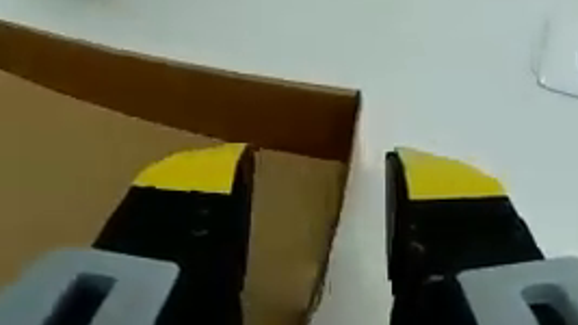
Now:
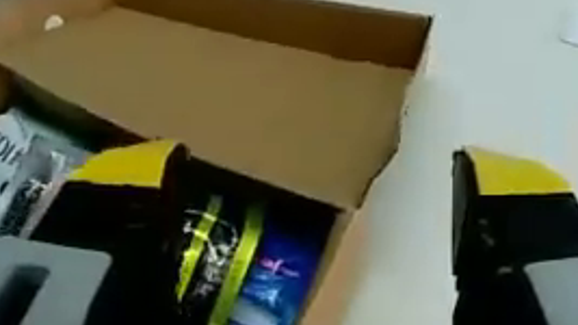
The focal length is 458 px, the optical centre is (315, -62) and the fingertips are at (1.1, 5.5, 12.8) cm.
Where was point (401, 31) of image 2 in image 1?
[323, 108]
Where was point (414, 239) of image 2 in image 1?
out of view
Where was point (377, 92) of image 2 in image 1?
[305, 195]
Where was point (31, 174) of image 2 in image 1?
out of view
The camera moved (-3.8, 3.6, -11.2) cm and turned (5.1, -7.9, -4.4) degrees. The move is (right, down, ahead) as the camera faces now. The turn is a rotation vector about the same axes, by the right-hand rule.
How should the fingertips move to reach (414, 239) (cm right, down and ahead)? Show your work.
Same point in image 1: out of view, so can't triangulate
Estimated depth ≈ 21.7 cm
Right of the camera ≈ 5.6 cm
Down from the camera ≈ 17.2 cm
From the fingertips = (right, down, depth) - fingertips = (5.6, 17.2, 21.7) - (1.1, 5.5, 12.8) = (4.5, 11.7, 8.9) cm
Between the fingers? no
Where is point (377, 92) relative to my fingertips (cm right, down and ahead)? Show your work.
Same point in image 1: (305, 195)
Lens distortion: too large to triangulate
Estimated depth ≈ 27.4 cm
Right of the camera ≈ 3.9 cm
Down from the camera ≈ 9.6 cm
From the fingertips = (right, down, depth) - fingertips = (3.9, 9.6, 27.4) - (1.1, 5.5, 12.8) = (2.8, 4.1, 14.6) cm
Between the fingers? no
